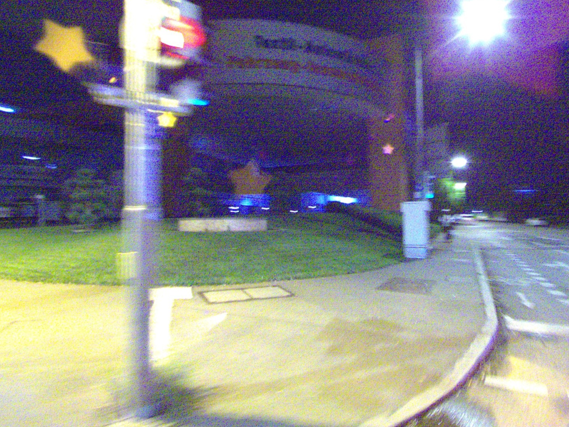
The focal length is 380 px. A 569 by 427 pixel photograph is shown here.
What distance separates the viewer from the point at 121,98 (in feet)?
9.43

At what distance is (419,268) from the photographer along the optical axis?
31.8 feet

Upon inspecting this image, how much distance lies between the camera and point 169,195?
1954 inches

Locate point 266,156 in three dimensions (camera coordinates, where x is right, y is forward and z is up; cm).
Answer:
(-288, 6071, 884)

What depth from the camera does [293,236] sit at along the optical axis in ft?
39.0

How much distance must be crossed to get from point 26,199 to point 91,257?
59744 millimetres

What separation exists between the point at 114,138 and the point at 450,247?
51105 mm

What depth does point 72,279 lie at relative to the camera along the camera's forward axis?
7412 mm

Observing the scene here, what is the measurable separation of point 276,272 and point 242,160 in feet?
188

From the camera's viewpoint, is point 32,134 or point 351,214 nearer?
point 351,214

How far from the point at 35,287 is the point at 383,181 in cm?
3416

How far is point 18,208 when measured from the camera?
61560 millimetres

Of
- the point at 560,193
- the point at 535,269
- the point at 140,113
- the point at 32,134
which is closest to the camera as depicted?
the point at 140,113

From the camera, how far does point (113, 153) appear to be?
54.9 metres

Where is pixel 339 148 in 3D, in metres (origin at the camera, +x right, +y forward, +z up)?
(8.01, 54.92, 9.09)

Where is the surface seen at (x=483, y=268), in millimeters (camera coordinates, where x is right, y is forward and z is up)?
(5354, 10002, -1407)

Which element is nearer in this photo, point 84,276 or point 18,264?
point 84,276

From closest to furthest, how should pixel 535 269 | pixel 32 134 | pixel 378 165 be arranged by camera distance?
1. pixel 535 269
2. pixel 378 165
3. pixel 32 134

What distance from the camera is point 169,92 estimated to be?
2.81 meters

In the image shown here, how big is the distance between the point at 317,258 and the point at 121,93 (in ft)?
24.8

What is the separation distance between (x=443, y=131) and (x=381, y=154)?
2037 centimetres

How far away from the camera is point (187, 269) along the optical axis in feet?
26.8
